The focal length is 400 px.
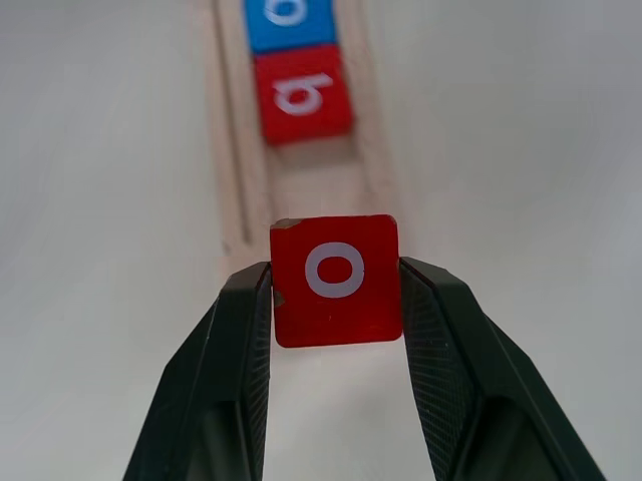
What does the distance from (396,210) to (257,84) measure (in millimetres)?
73

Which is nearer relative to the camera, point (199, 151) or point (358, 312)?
point (358, 312)

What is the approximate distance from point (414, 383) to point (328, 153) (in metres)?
0.093

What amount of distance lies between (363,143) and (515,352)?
0.102 metres

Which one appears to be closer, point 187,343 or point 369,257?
point 187,343

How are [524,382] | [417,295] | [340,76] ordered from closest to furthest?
[524,382] < [417,295] < [340,76]

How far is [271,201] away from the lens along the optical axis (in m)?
0.151

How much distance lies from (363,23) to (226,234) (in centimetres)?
9.8

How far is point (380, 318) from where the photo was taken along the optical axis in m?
0.098

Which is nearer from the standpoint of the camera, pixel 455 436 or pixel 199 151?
pixel 455 436

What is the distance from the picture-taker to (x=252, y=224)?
150 mm

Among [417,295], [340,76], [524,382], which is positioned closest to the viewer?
[524,382]

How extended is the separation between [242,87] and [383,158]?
0.063m

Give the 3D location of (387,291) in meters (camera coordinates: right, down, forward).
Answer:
(0.018, 0.013, 0.098)

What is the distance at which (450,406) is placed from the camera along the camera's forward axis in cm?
6.6

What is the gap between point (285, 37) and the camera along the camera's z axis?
0.155m

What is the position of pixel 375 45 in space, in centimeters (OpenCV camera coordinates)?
(2.4, -7.5, 15.3)

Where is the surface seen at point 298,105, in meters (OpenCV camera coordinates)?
(-0.006, -0.051, 0.152)

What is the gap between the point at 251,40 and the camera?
156 mm

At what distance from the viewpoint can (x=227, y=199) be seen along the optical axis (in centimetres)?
15.2

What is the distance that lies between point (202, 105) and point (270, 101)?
28 millimetres

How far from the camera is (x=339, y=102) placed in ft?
0.495

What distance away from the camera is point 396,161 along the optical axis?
0.485ft
